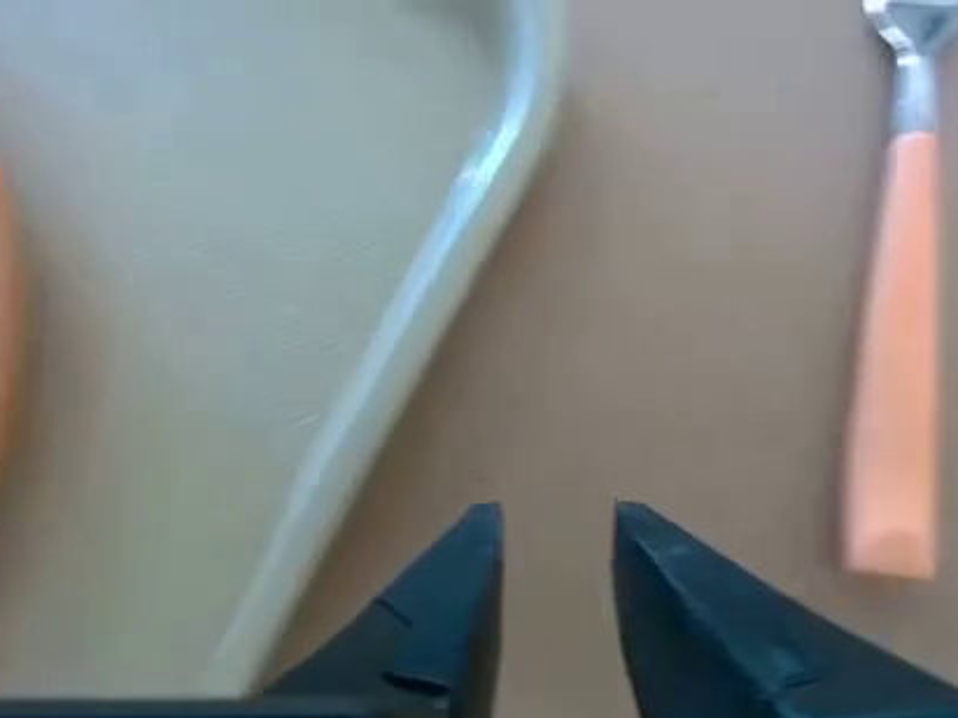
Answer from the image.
Measured sideways from the fingers, the position of the thin handle near 891,423 is 83 mm right.
The remaining forward travel before the fingers are even with the thin handle near 891,423 is 76 mm.
